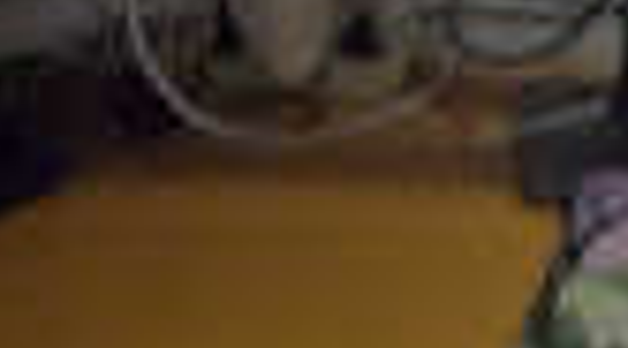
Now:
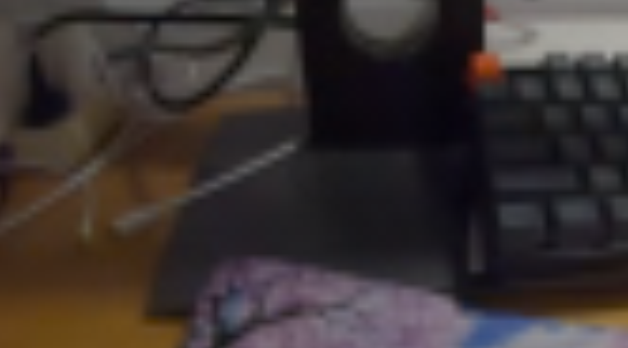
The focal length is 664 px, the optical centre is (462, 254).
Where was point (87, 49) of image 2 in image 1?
[393, 4]
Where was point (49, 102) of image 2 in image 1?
[369, 40]
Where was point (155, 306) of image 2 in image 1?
[528, 196]
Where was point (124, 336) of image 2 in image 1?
[506, 214]
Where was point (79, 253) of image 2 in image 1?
[429, 158]
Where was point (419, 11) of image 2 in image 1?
out of view
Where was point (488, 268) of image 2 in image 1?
out of view
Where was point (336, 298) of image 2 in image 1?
out of view
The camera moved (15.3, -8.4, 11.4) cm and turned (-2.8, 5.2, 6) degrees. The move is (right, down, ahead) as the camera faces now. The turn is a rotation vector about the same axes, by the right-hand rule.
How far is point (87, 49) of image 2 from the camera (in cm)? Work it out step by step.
In image 1: (393, 4)
Lens distortion: too large to triangulate
Depth by eye ≈ 42.3 cm
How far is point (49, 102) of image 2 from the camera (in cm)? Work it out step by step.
In image 1: (369, 40)
Lens distortion: too large to triangulate
Depth by eye ≈ 40.7 cm
